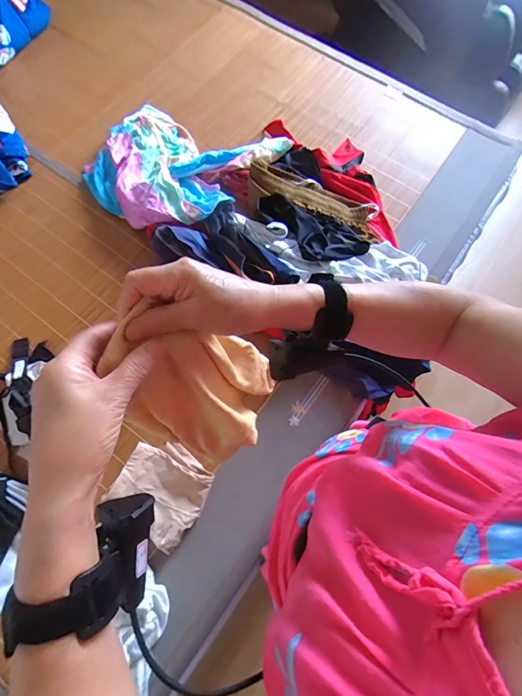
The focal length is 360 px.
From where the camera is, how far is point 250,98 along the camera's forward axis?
1.166 meters

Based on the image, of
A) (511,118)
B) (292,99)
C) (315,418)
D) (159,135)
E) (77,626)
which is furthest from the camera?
(511,118)

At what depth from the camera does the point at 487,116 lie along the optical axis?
6.726ft

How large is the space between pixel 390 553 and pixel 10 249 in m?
1.105

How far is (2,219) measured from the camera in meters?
0.988

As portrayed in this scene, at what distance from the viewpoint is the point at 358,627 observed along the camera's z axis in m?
0.211

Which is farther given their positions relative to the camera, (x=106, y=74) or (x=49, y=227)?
(x=106, y=74)

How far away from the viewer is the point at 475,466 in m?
0.226

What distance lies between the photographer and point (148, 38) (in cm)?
137.1

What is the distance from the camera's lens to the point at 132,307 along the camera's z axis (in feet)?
0.867

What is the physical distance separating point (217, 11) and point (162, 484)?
1665 mm

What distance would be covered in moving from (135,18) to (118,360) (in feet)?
5.501

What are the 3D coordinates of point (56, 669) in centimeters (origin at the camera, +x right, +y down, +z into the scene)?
(-11.1, 17.5, 19.7)

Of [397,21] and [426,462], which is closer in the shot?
[426,462]

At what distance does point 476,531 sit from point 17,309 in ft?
3.317

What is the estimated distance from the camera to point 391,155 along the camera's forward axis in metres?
1.097

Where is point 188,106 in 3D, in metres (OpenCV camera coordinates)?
(-0.232, -0.767, 1.152)

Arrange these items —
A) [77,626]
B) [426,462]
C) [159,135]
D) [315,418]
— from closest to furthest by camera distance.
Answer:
1. [77,626]
2. [426,462]
3. [315,418]
4. [159,135]

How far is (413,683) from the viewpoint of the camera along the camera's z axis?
17.3 cm

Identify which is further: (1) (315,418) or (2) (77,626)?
(1) (315,418)

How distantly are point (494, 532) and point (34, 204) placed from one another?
3.955ft

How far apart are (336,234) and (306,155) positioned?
27.4cm

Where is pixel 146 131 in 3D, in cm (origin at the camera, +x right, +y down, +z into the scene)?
(-33.2, -62.7, 104.7)
